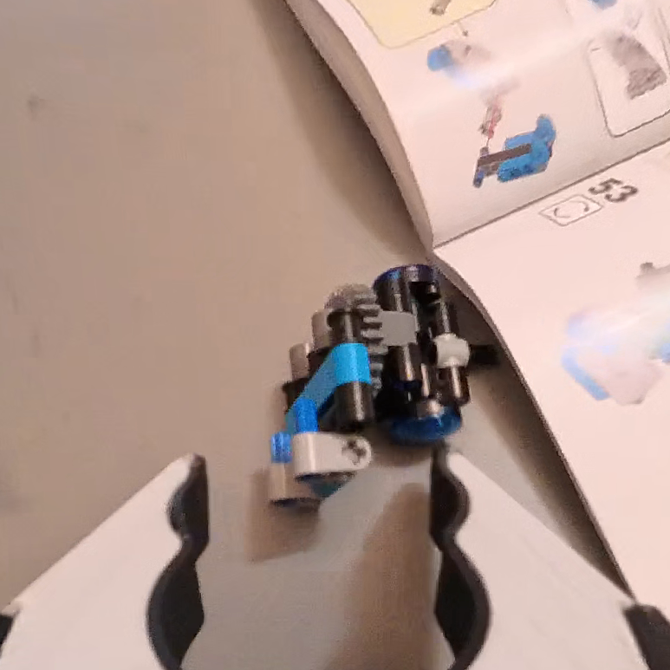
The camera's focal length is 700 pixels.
Check whether the distance from the camera to the point at (x=557, y=82) exceeds 400 millimeters. Answer yes or no. No
which of the point at (x=461, y=91) and the point at (x=177, y=121) does the camera see from farther away The point at (x=177, y=121)
Farther one, the point at (x=35, y=24) or the point at (x=500, y=652)? The point at (x=35, y=24)
Check if the point at (x=12, y=531) is closer to camera than the point at (x=605, y=70). Answer yes or no. Yes
Estimate the distance that separates the point at (x=177, y=121) and the point at (x=461, y=91). [mm] 79 millimeters
